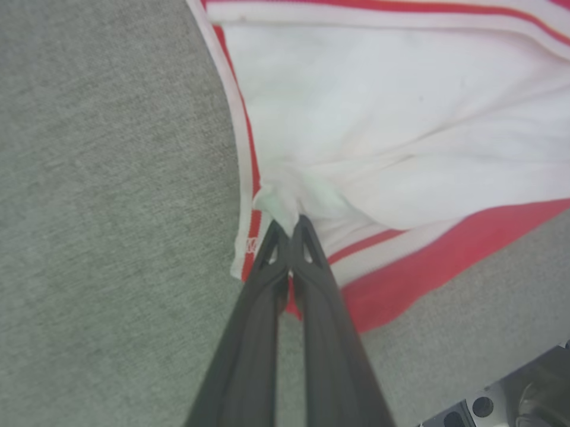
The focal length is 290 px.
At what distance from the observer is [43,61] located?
0.346 ft

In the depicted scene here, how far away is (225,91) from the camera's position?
0.107 metres

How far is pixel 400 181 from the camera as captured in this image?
110mm

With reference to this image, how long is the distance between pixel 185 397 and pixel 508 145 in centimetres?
16.9

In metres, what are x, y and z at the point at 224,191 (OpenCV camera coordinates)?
(-0.022, -0.009, 0.110)

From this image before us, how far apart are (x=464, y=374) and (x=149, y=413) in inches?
5.59

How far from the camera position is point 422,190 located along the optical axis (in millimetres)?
111

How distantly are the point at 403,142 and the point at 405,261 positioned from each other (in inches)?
1.94

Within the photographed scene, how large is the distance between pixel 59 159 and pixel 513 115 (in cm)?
17.6

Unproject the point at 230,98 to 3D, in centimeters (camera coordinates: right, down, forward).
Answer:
(-2.0, -4.3, 10.8)

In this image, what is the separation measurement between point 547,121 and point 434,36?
5.9 centimetres

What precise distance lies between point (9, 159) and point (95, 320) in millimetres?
68

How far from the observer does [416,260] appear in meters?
0.120

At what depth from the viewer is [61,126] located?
0.350 ft

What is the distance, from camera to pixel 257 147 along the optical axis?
11.0 centimetres

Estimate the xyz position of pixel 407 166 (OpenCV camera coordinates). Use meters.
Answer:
(0.048, -0.019, 0.110)

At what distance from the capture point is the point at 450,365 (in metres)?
0.131

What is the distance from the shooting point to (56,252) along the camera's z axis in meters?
0.110
